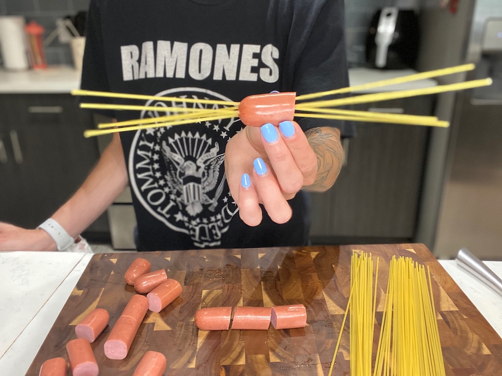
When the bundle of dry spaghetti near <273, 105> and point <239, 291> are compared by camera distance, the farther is point <239, 291>.
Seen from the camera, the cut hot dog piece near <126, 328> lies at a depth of 42.2 cm.
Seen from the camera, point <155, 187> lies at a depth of 53.8 cm.
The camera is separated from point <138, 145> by 51.9 cm.
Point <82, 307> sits 45.5 cm from the camera.
